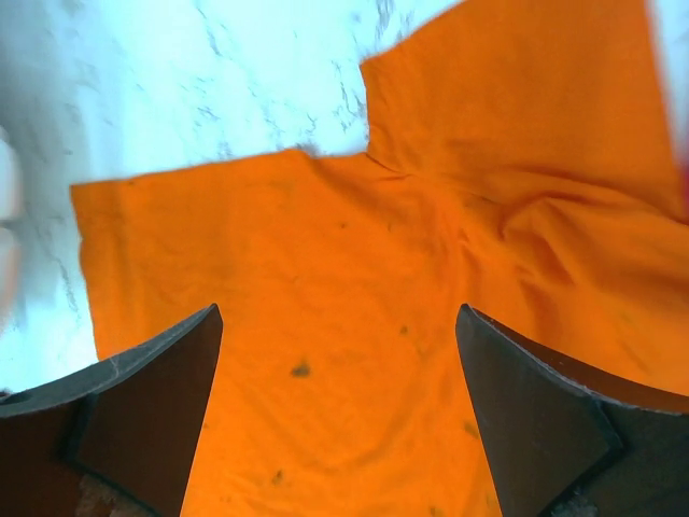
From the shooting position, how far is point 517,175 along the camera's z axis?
267 millimetres

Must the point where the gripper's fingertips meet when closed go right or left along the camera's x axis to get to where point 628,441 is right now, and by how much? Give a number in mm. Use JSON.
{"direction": "right", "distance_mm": 44}

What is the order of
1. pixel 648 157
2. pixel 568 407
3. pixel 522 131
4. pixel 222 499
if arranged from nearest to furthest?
pixel 568 407 → pixel 648 157 → pixel 522 131 → pixel 222 499

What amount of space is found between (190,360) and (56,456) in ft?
0.18

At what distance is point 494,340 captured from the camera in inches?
4.48

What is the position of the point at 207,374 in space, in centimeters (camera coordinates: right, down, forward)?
(-4.4, 3.7, 13.5)

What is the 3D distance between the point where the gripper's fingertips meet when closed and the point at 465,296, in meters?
0.17

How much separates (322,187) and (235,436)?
0.26m

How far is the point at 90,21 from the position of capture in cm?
41.3

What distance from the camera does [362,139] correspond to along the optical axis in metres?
0.31

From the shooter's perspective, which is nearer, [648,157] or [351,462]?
[648,157]

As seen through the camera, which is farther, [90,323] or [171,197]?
[90,323]

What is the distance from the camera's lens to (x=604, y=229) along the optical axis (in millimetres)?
248

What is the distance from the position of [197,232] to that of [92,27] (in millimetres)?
235

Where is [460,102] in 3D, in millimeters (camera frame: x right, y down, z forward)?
(77, -103, 275)

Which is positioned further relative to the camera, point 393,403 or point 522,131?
point 393,403

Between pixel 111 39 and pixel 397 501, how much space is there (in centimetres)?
49.9

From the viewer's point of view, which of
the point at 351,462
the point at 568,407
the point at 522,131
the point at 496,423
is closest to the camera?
the point at 568,407

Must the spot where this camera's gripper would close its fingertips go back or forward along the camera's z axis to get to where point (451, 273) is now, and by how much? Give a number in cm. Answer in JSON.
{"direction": "forward", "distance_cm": 14.6}

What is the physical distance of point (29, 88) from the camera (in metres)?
0.47

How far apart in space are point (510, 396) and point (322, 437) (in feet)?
0.98

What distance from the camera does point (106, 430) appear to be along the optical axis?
7.8 centimetres

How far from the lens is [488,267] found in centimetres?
28.4

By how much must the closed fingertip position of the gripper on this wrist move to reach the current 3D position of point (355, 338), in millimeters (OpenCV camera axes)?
(13, 43, 188)

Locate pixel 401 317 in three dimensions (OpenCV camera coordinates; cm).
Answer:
(4.4, 4.3, 31.7)

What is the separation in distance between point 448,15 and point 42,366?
2.059 feet

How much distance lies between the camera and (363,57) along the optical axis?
0.30m
